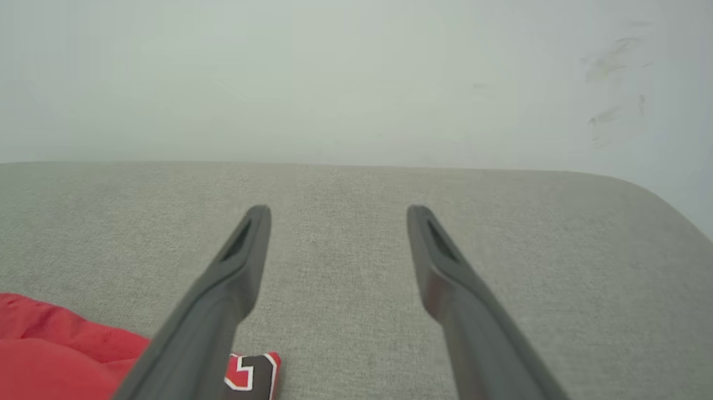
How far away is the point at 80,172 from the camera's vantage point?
1.551ft

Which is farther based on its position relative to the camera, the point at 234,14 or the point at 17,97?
the point at 17,97

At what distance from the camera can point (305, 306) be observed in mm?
265

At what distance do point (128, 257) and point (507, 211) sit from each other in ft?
1.255

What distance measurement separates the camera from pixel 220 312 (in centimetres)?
7.1

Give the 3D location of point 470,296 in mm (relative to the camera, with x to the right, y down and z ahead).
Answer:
(25, 21, 78)

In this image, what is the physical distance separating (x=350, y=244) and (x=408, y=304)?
83 mm

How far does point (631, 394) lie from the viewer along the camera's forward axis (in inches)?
8.62

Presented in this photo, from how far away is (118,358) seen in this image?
0.721ft

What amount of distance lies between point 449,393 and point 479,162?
1.578ft

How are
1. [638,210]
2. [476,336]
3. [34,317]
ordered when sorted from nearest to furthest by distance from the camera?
[476,336] < [34,317] < [638,210]

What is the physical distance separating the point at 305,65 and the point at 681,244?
0.529 meters

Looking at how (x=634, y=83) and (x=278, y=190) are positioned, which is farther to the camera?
(x=634, y=83)

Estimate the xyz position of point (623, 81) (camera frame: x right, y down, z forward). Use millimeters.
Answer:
(412, -183, 541)

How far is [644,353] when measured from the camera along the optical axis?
0.241 meters

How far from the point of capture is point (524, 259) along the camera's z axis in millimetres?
313

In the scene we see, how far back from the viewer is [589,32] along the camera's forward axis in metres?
0.508

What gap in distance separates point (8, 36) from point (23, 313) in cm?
66.4

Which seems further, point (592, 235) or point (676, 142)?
point (676, 142)

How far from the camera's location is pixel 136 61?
22.66 inches

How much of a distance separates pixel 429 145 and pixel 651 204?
31.6cm

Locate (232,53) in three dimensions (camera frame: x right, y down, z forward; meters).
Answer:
(-0.208, -0.246, 0.557)

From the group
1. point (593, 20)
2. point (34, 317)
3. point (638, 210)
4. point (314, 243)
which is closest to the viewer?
point (34, 317)
